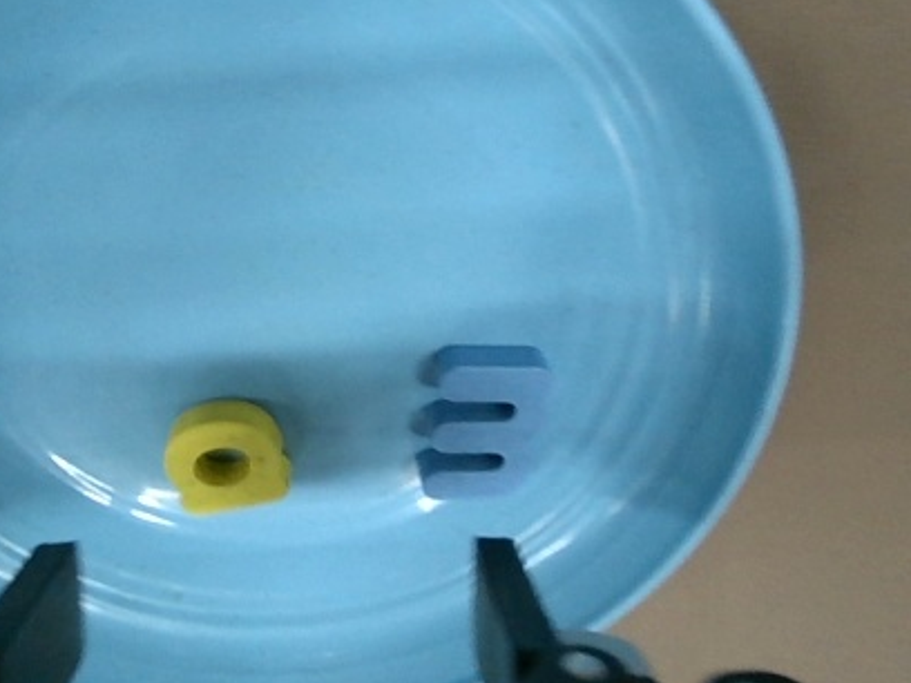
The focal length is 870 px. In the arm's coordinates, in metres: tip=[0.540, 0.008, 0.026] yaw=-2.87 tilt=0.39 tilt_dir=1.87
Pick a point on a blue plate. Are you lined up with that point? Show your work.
Blue plate: pixel (235, 103)
Where the gripper would land: (282, 489)
Offset right in the picture ≈ -0.005 m
Offset up in the picture ≈ 0.082 m
Picture right, in the arm's axes = (cos(yaw), sin(yaw)) = (cos(-2.87), sin(-2.87)) = (-0.963, -0.268)
Picture up, in the arm's axes = (-sin(yaw), cos(yaw)) = (0.268, -0.963)
Move = offset right × picture right + offset up × picture up = -0.005 × (-0.963, -0.268) + 0.082 × (0.268, -0.963) = (0.027, -0.078) m
Target = tip + move = (0.540, 0.008) + (0.027, -0.078) = (0.567, -0.070) m
Distance to move = √(0.027² + (-0.078)²) = 0.083 m
Lined up (within 0.02 m)? 0.083 ≥ 0.02, so no
